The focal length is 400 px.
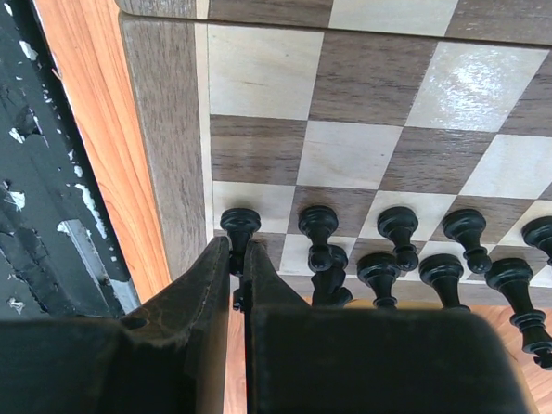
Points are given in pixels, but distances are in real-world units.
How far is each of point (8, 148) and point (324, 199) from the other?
13.6 cm

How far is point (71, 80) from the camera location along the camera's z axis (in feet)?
0.462

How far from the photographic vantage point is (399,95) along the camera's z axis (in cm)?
11.9

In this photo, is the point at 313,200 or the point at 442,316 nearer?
the point at 442,316

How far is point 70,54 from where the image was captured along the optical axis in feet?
0.437

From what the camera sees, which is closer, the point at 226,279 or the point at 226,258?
the point at 226,279

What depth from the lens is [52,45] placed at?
131 millimetres

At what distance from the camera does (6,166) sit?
17.3cm

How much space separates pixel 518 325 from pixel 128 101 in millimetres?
185

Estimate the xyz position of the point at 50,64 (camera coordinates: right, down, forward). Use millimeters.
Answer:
(-82, -52, 138)

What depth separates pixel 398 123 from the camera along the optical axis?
0.128 metres

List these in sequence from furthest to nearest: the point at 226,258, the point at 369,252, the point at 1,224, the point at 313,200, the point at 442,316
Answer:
the point at 1,224 > the point at 369,252 > the point at 313,200 > the point at 226,258 > the point at 442,316

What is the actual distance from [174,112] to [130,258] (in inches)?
5.22

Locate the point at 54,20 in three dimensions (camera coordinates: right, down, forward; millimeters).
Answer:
(-73, -61, 124)

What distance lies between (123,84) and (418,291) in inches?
6.67

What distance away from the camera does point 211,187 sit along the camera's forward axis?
0.149 meters

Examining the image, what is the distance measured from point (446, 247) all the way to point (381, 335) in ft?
0.522

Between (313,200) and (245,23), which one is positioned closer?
(245,23)

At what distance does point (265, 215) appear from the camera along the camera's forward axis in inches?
6.35

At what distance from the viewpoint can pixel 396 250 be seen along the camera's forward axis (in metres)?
0.151

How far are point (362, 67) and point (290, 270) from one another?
4.22 inches

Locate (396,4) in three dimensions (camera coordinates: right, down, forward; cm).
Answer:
(3.0, -5.0, 9.9)

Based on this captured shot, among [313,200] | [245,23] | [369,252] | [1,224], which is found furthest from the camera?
[1,224]
